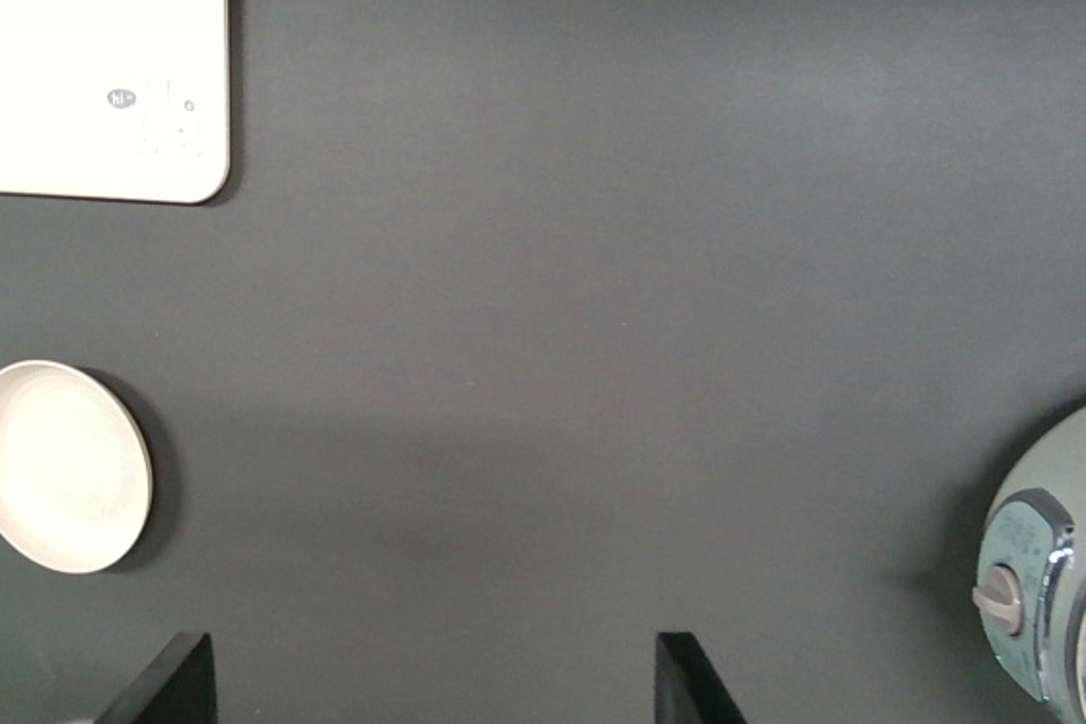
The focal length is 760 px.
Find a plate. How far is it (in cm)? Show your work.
Pixel: (61, 473)
Edges: (59, 364), (59, 571)
Apparent size = 571 - 364 = 207 px
Real size: about 19.7 cm
Distance = focal length * real size / apparent size = 760 * 19.7 / 207 = 72.3 cm
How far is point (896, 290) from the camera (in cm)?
49.7
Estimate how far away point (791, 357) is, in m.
0.522
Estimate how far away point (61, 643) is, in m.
0.745
